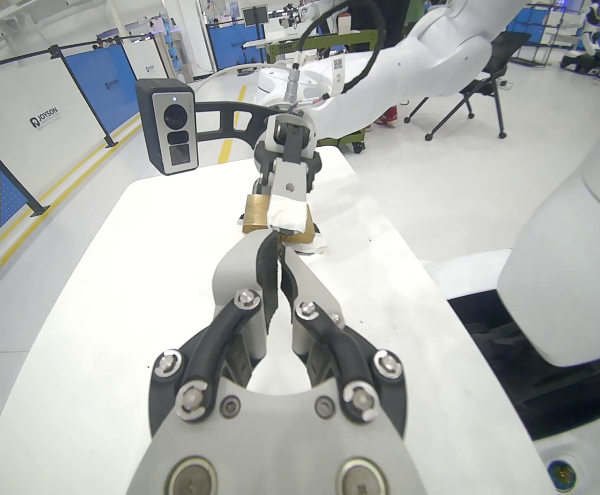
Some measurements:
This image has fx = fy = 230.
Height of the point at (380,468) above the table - 20 cm
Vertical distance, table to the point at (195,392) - 21 cm
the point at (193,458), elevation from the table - 21 cm
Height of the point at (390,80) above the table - 20 cm
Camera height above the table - 27 cm
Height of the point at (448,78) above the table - 19 cm
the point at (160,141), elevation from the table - 22 cm
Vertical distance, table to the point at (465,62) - 21 cm
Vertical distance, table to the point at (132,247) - 0 cm
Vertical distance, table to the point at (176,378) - 20 cm
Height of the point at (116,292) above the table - 0 cm
